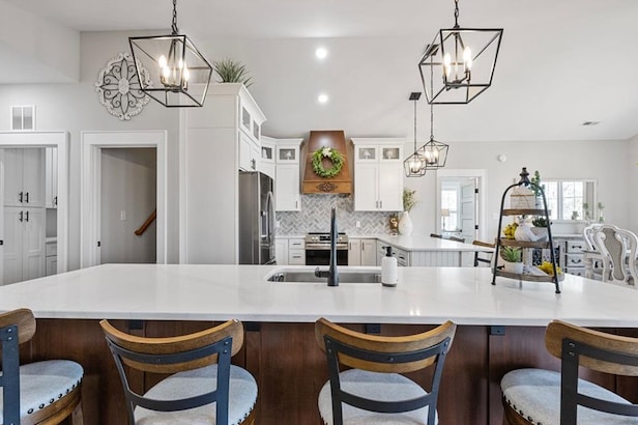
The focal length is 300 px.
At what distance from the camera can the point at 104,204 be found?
12.7 feet

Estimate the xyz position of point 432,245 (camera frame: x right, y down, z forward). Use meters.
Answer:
(1.33, 0.38, 3.56)

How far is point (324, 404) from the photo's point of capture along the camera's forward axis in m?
1.03

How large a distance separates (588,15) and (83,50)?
5323 millimetres

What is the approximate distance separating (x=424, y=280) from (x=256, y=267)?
1.15 m

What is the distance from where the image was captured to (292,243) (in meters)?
5.61

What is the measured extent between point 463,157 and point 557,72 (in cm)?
200

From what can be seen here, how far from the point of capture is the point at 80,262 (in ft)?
10.5

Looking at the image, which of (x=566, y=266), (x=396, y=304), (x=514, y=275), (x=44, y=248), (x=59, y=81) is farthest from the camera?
(x=566, y=266)

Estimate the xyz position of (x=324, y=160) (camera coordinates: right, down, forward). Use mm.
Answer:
(101, -951, 5528)

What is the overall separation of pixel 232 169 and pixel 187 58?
138 cm

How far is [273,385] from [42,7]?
3.83 metres

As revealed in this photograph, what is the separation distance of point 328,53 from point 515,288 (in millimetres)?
3466

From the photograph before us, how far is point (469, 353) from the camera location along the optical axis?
4.32ft

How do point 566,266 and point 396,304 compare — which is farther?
point 566,266

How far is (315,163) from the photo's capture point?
5.46 m

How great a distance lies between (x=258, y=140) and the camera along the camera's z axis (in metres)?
4.43

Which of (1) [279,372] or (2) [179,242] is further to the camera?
(2) [179,242]

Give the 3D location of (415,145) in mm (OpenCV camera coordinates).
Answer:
(1790, -1235, 5645)

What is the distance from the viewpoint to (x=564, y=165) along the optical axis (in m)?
6.02

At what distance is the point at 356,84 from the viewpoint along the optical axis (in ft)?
14.5

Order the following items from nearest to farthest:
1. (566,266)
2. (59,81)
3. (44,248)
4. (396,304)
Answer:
1. (396,304)
2. (59,81)
3. (44,248)
4. (566,266)

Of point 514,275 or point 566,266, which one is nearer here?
point 514,275
